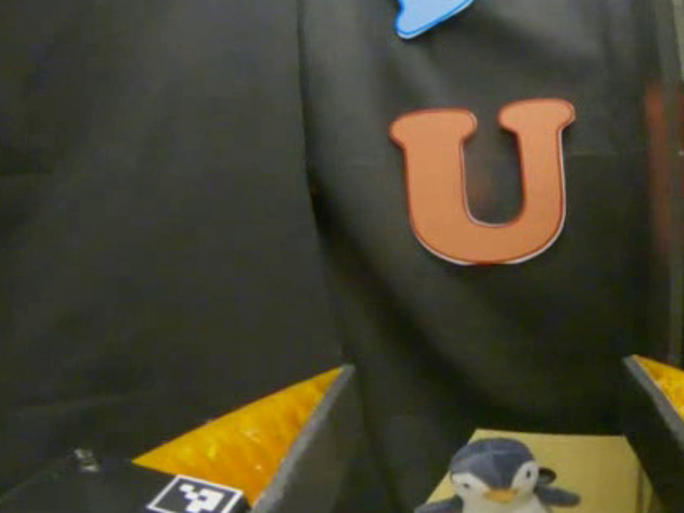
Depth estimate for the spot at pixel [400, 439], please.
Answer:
1.087 meters
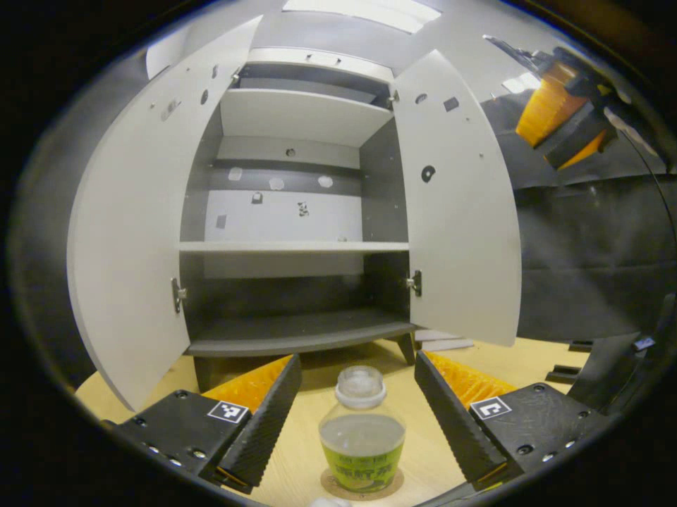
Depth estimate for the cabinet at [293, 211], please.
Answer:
0.647 meters
